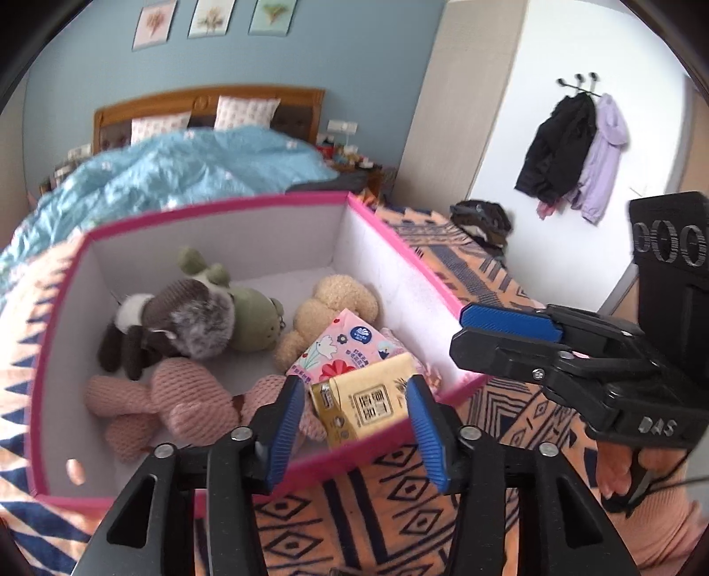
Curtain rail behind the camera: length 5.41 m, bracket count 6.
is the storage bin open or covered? open, no lid on it
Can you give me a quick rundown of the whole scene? A bin with a bright pink rim holds several soft toys plus a pink floral packet and a gold-coloured one, with black gripper jaws with blue pads in front of it. Behind it is a bedroom with a wooden-headboard bed, a blue cover and three framed pictures on a blue wall. Jackets hang on hooks at the right, and part of someone's hand shows near the gripper on that side.
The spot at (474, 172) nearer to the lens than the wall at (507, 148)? No.
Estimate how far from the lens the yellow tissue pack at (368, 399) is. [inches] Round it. Around 6 in.
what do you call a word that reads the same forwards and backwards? a palindrome
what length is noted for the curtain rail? The curtain rail is noted as 5.41 m long.
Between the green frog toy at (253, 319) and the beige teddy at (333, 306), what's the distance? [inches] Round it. Around 3 in.
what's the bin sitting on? a patterned orange and navy cloth
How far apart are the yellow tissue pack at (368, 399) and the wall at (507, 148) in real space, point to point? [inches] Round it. Around 69 in.
